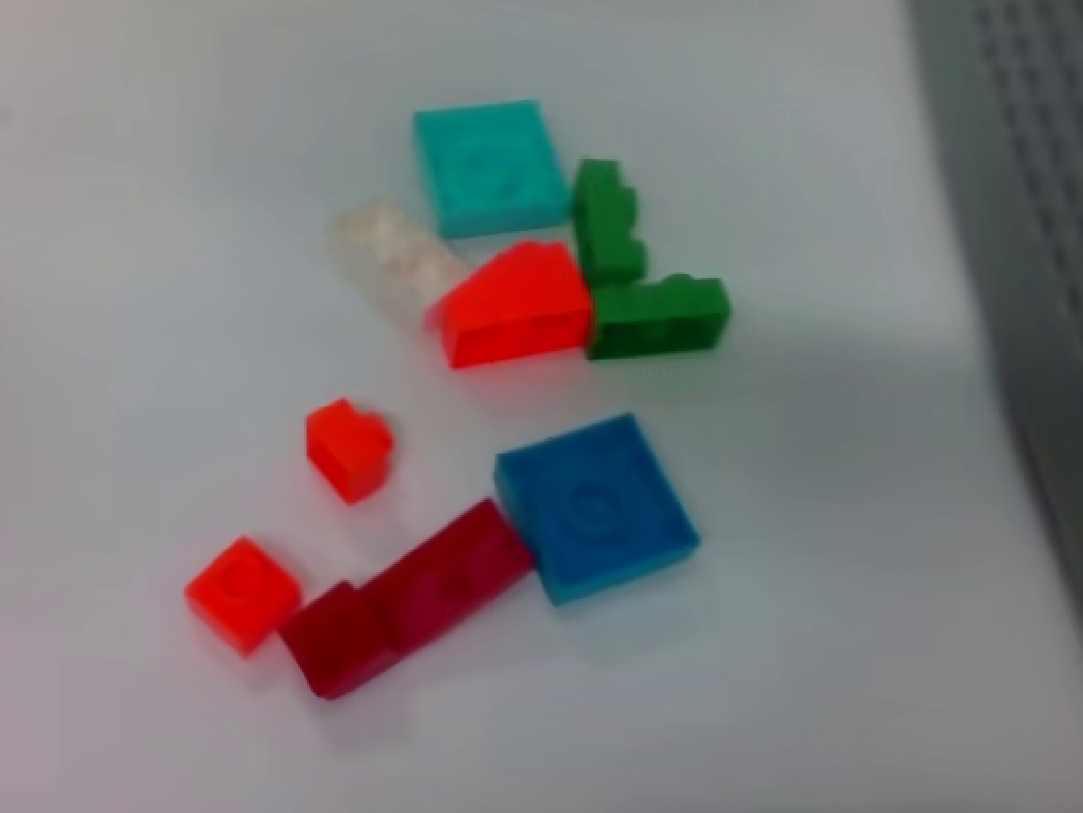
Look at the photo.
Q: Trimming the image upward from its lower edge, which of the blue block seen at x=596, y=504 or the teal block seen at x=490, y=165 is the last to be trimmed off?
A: The teal block
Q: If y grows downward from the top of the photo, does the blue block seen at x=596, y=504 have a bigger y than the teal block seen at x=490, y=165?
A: Yes
